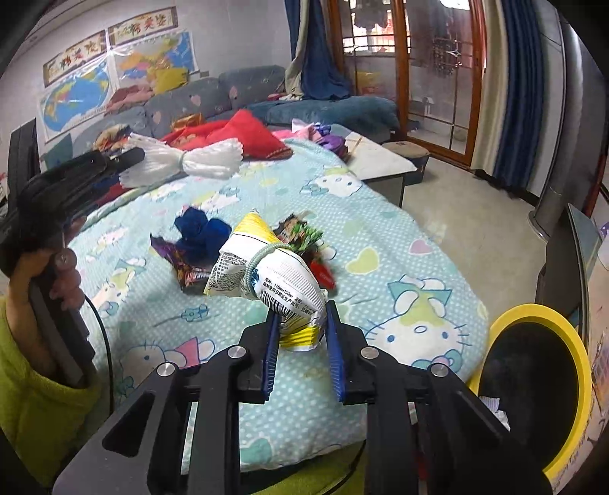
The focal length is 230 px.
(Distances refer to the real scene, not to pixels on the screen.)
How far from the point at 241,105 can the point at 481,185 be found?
2.610 m

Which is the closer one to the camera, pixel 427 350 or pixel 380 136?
pixel 427 350

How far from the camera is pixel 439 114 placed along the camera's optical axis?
168.4 centimetres

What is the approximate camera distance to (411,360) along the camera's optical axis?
15.3cm

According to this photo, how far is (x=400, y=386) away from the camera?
0.194 feet

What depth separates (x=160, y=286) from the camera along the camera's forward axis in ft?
0.802

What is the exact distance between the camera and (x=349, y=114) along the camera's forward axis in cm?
151.1

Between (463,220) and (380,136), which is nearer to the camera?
(463,220)

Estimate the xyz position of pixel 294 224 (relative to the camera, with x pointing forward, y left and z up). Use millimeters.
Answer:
(247, 9, 28)

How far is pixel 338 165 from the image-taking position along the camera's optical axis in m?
0.420

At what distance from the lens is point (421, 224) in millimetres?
1150

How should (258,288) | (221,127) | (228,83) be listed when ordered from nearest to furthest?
(258,288), (221,127), (228,83)

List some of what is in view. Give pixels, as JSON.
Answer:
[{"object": "yellow-rimmed bin", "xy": [533, 316]}]

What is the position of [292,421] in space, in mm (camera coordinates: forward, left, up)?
(133, 7, -121)

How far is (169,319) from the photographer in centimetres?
20.7

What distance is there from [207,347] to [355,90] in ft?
9.415

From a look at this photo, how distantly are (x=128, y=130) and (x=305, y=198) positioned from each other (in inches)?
89.80

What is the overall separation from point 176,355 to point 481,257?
1.262 meters
